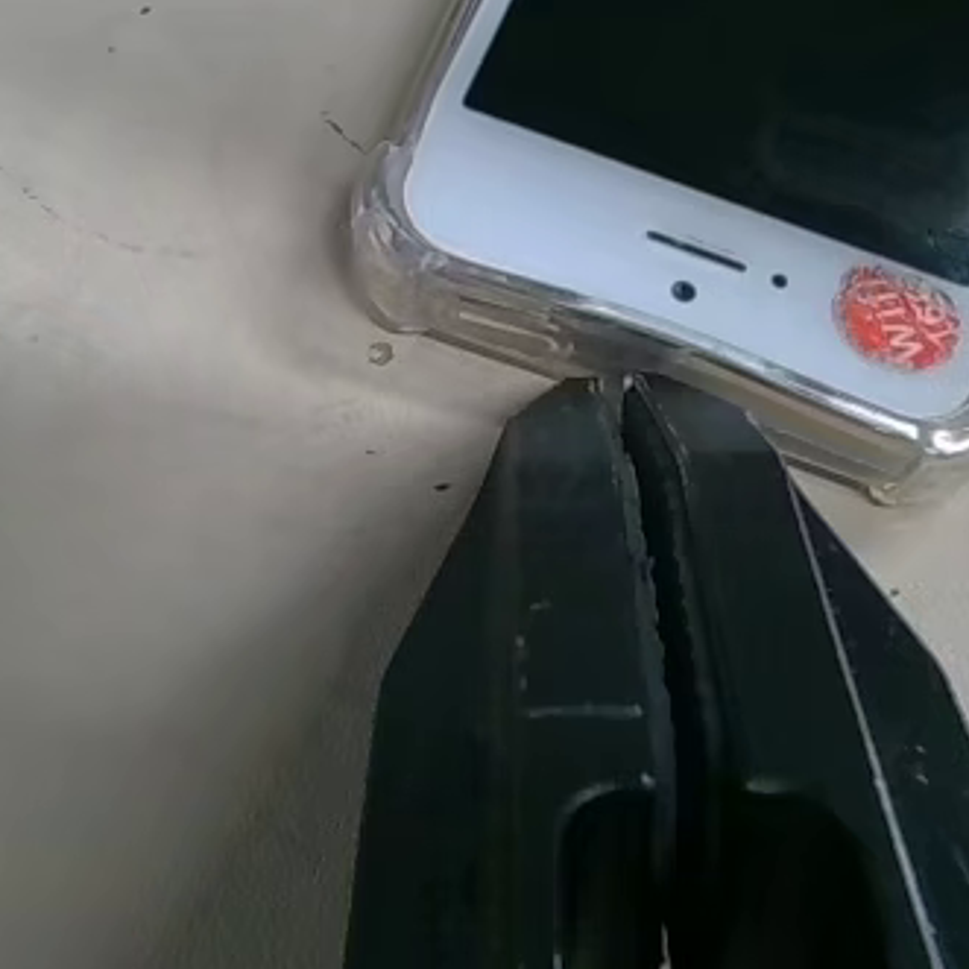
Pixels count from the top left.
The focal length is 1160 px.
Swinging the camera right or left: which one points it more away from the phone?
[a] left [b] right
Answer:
[a] left
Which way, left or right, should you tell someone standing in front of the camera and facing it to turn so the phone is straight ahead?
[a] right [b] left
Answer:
[b] left
